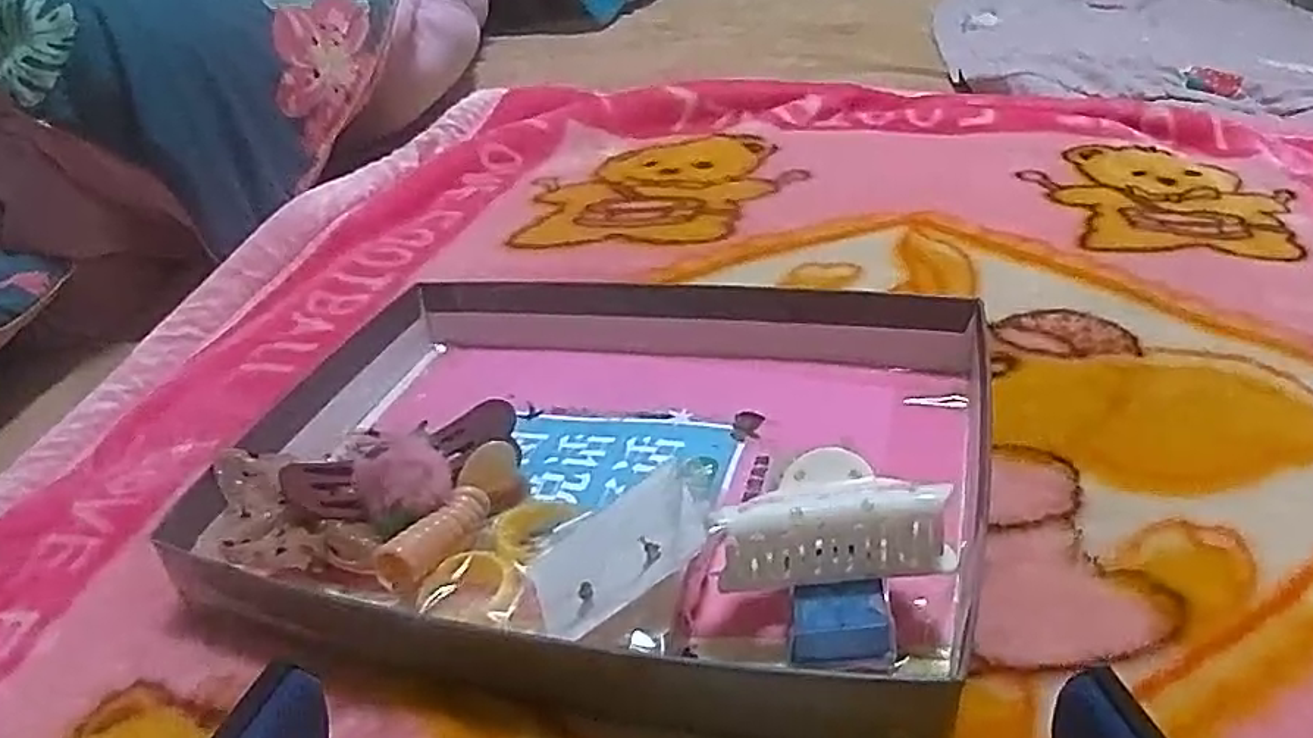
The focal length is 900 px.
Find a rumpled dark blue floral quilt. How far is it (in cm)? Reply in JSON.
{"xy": [140, 47], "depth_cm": 50.4}
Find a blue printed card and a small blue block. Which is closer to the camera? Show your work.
Blue printed card: at (608, 446), depth ≈ 38.7 cm
Small blue block: at (843, 618), depth ≈ 26.1 cm
Comparison: 26.1 < 38.7
Answer: small blue block
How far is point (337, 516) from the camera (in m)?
0.328
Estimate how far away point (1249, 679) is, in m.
0.245
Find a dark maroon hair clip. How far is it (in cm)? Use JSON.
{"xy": [329, 484], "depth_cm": 34.0}
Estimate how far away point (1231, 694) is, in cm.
24.3
